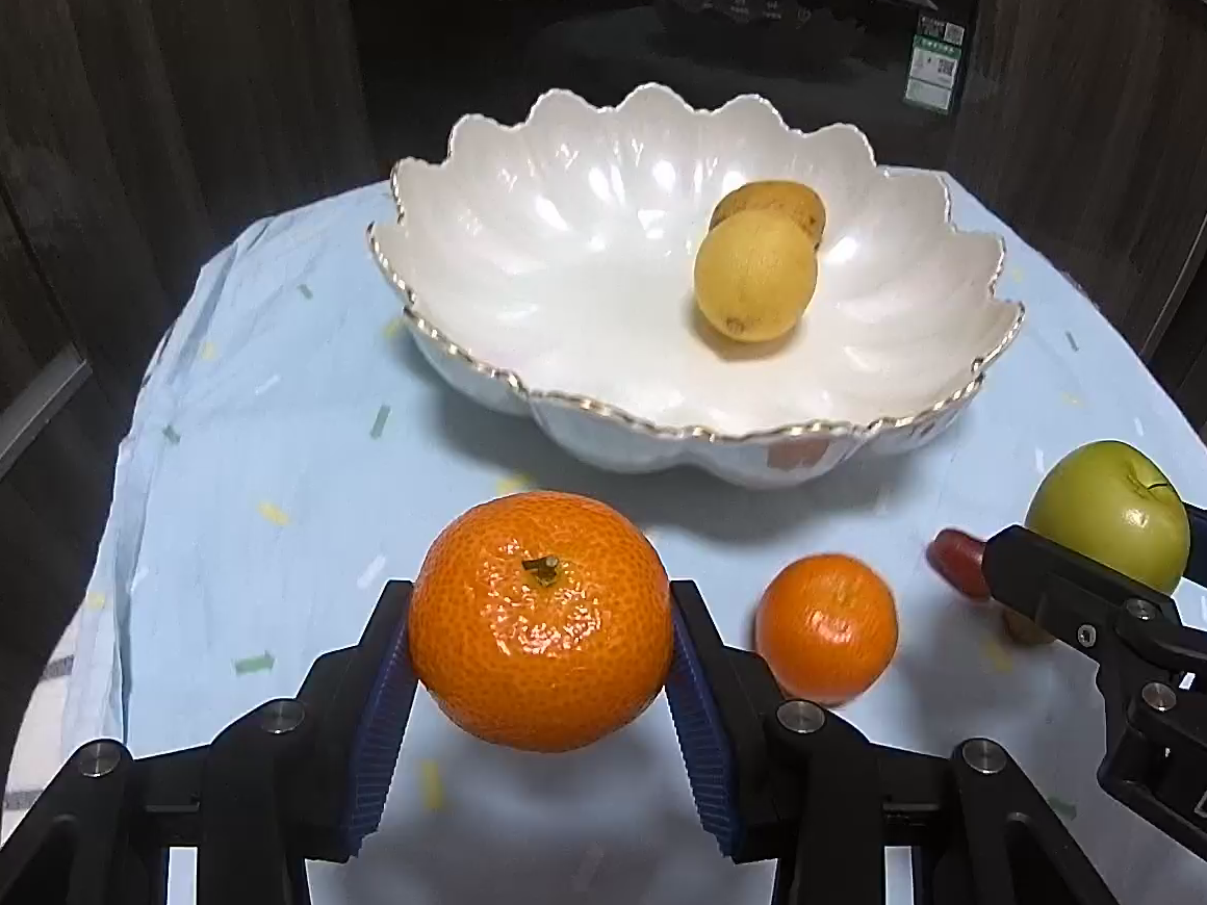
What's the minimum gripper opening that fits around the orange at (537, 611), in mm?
42 mm, roughly.
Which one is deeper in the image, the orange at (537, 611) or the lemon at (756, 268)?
The lemon, it's more distant.
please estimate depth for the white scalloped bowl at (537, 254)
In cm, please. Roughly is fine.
32 cm from the camera.
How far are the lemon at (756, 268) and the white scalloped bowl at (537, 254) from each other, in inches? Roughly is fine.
Close to 5 in.
